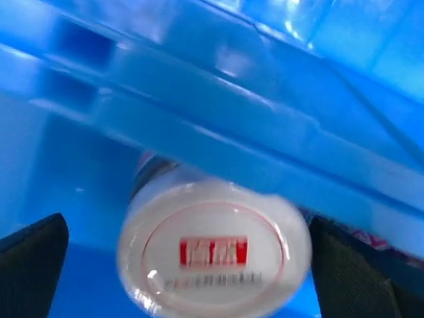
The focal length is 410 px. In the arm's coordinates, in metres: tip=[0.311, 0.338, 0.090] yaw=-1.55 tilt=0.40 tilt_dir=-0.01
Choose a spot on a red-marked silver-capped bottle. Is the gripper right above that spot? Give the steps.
Red-marked silver-capped bottle: pixel (214, 256)
Going straight down, the gripper lands at: (185, 226)
Offset right in the image ≈ 0.009 m
Offset up in the image ≈ 0.008 m, ignoring height (the point only appears below the landing spot because of the viewpoint)
Image right, in the arm's axes = (cos(yaw), sin(yaw)) = (cos(-1.55), sin(-1.55)) = (0.021, -1.000)
Image up, in the arm's axes = (-sin(yaw), cos(yaw)) = (1.000, 0.021)
Move = offset right × image right + offset up × image up = 0.009 × (0.021, -1.000) + 0.008 × (1.000, 0.021) = (0.008, -0.009) m
Target = tip + move = (0.311, 0.338) + (0.008, -0.009) = (0.319, 0.329) m
Length of the move = √(0.008² + (-0.009)²) = 0.012 m
Lined up (within 0.02 m)? 0.012 < 0.02, so yes
